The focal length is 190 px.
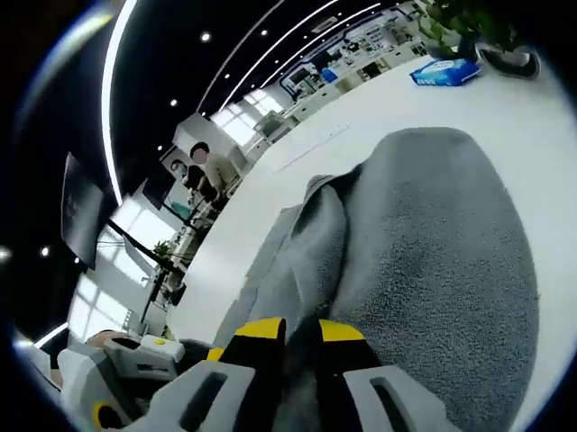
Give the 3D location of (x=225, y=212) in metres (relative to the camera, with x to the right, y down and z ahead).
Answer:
(-0.320, -0.071, 0.825)

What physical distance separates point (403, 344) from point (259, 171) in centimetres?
87.5

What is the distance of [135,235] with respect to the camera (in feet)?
9.095

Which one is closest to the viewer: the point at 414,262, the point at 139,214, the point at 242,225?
the point at 414,262

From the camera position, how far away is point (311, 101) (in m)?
2.161

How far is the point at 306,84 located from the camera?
411.2 cm

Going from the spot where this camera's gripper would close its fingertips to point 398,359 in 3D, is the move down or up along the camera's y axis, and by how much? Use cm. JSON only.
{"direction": "down", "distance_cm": 2.5}

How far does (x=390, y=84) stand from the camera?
42.6 centimetres

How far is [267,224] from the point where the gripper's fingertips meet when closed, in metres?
0.261

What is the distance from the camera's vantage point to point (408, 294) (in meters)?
0.105

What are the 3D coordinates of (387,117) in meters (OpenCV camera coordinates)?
(0.182, -0.223, 0.302)

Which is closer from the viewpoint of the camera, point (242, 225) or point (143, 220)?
point (242, 225)

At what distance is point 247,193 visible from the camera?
0.735m

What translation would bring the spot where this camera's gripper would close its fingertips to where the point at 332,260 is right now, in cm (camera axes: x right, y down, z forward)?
(1.8, -2.9, 2.2)

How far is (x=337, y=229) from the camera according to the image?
16.5 centimetres

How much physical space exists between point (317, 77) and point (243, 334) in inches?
225.99

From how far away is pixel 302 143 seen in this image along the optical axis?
613 mm

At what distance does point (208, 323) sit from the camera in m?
0.292

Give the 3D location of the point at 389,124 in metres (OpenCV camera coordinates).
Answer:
(0.169, -0.189, 0.279)

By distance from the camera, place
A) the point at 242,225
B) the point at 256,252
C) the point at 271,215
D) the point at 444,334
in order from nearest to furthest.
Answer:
the point at 444,334 → the point at 256,252 → the point at 271,215 → the point at 242,225

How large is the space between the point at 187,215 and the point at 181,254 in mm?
434

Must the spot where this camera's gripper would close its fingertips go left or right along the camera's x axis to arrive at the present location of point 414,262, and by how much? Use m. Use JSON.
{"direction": "right", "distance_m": 0.071}

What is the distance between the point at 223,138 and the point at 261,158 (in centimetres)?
309.5

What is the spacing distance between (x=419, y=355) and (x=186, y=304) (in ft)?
1.892

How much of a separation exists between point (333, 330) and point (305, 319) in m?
0.030

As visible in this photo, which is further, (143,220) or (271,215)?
(143,220)

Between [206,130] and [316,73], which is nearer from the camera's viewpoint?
[206,130]
